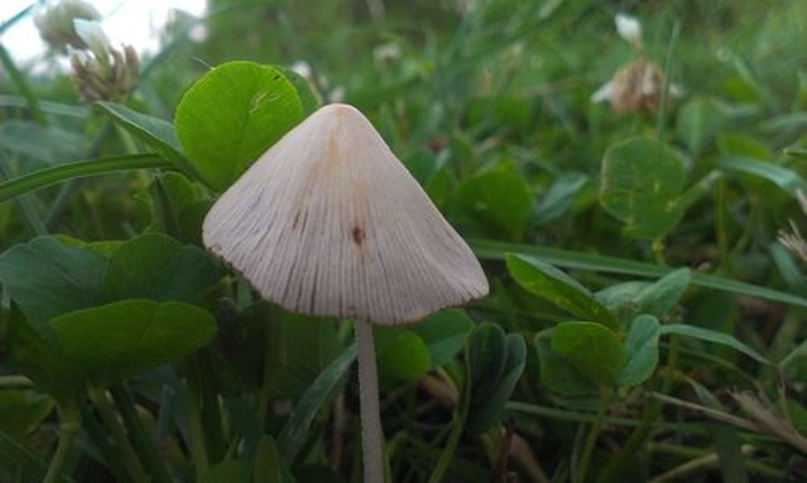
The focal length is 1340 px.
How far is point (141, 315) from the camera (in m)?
0.149
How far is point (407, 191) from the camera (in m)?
0.147
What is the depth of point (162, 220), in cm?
16.5
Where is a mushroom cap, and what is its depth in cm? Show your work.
Position in the image: (342, 226)
Edge pixels: (236, 181), (485, 291)
Size in pixels = √((485 - 236)² + (291 - 181)²) = 272 px
Real size ≈ 2.9 cm
Distance from the camera = focal length × real size / size in pixels = 1340 × 2.9 / 272 = 14.3 cm
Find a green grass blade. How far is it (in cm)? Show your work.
Position in the image: (312, 404)
Edge pixels: (281, 456), (351, 346)
Size in pixels = √((351 - 281)² + (456 - 346)²) = 130 px
Real size ≈ 1.6 cm
Distance from the camera = focal length × real size / size in pixels = 1340 × 1.6 / 130 = 16.5 cm
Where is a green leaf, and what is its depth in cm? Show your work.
Position in the image: (131, 336)
Edge pixels: (62, 344), (215, 327)
Size in pixels = √((215 - 62)² + (344 - 327)²) = 154 px
Real size ≈ 1.7 cm
Distance from the camera = focal length × real size / size in pixels = 1340 × 1.7 / 154 = 14.8 cm
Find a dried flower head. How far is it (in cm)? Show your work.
Position in the image: (633, 88)
Edge pixels: (591, 100), (662, 76)
Size in pixels = √((662 - 591)² + (100 - 76)²) = 75 px
Real size ≈ 1.5 cm
Distance from the camera = focal length × real size / size in pixels = 1340 × 1.5 / 75 = 26.8 cm
